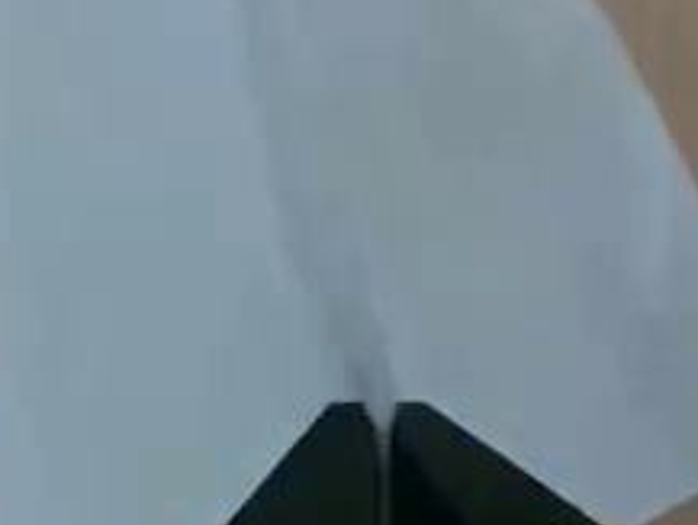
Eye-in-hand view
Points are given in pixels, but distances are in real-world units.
Q: Tell me the distance between the spot at (667, 455) and the spot at (680, 510).
A: about 0.8 centimetres
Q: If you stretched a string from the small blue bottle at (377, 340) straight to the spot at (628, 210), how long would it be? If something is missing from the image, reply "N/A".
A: N/A
Q: How far does the spot at (307, 20) lie from the point of view of this shot?
A: about 16.1 centimetres
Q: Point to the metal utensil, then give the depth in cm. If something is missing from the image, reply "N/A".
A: N/A
Q: At which pixel can you see a napkin, and how far away, in cm? If something is missing from the image, reply "N/A".
A: (168, 91), 16.2 centimetres
